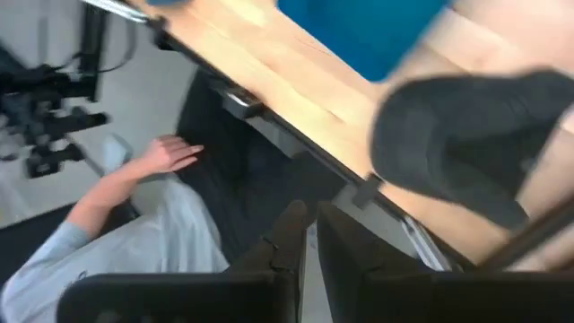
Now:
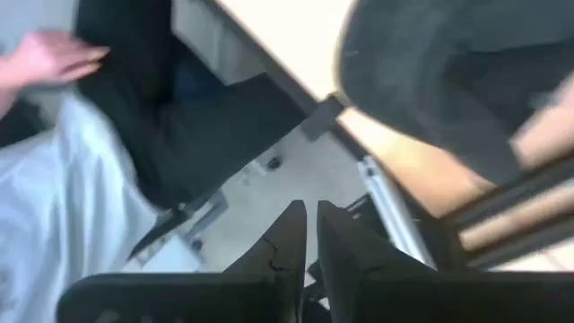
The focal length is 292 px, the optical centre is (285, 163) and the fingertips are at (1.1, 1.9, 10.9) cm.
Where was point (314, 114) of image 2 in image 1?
[360, 188]
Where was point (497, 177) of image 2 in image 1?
[511, 225]
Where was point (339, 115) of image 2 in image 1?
[378, 187]
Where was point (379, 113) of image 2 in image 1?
[407, 184]
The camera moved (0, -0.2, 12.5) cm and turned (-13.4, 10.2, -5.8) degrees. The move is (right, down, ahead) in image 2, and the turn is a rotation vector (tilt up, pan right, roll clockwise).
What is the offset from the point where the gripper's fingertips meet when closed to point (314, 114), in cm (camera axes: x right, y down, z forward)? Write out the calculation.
Match in image 1: (360, 188)
Lens distortion: small, but the parallax is too slight for a reliable depth
Estimated depth ≈ 34.4 cm
Right of the camera = (x - centre x) * depth / focal length = (314 - 285) * 34.4 / 292 = 3.4 cm
Down from the camera = (y - centre y) * depth / focal length = (114 - 163) * 34.4 / 292 = -5.8 cm
Offset = (right, down, depth) - fingertips = (3.4, -5.8, 34.4) - (1.1, 1.9, 10.9) = (2.3, -7.7, 23.5) cm
Is that point where the fingertips would close? no
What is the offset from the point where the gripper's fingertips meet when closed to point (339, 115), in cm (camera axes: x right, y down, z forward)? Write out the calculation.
Match in image 1: (378, 187)
Lens distortion: small
With the camera's turn undone = (378, 187) rotated by (13.4, -10.2, 5.8) degrees = (324, 125)
Parallax in x = 324 - 339 = -15 px
Pixels from centre = 324 - 285 = 39 px
Depth = (focal length * move right - pixels from centre * move ahead) / parallax = (292 * 0 - 39 * 12.5) / (-15) = (0 - 487.5) / (-15) = -487.5 / (-15) = 32.5 cm
Right of the camera = (x - centre x) * depth / focal length = (339 - 285) * 32.5 / 292 = 6.0 cm
Down from the camera = (y - centre y) * depth / focal length = (115 - 163) * 32.5 / 292 = -5.3 cm
Offset = (right, down, depth) - fingertips = (6.0, -5.3, 32.5) - (1.1, 1.9, 10.9) = (4.9, -7.2, 21.6) cm
Is that point where the fingertips would close? no
